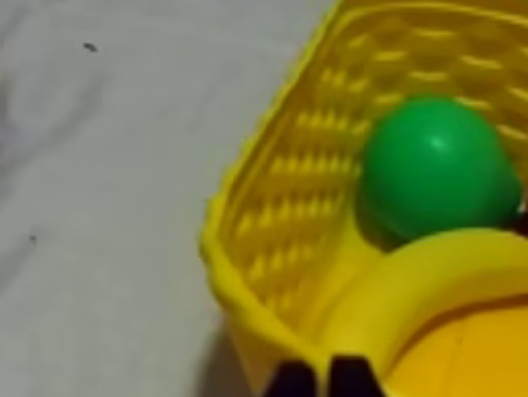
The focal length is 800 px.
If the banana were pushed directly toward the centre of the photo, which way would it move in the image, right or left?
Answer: left
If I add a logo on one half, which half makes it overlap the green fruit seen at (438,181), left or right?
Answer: right
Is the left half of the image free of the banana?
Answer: yes
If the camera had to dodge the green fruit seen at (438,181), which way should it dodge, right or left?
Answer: left
